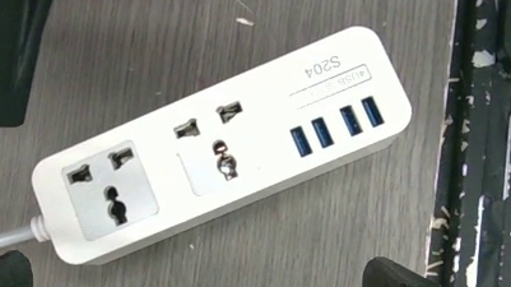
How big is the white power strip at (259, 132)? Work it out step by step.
True span ≈ 15.8 cm
Edges: (44, 224), (396, 75)
Apparent span = √((396 − 44)² + (224 − 75)²) = 382 px
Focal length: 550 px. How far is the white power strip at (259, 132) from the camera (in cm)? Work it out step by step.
Distance = focal length × true span / apparent span = 550 × 15.8 / 382 = 22.7 cm
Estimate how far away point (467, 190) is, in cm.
24.3
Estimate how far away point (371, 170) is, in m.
0.25
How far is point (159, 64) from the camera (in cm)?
27.2
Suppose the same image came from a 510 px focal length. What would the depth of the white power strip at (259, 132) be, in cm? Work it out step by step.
Distance = focal length × true span / apparent span = 510 × 15.8 / 382 = 21.1 cm
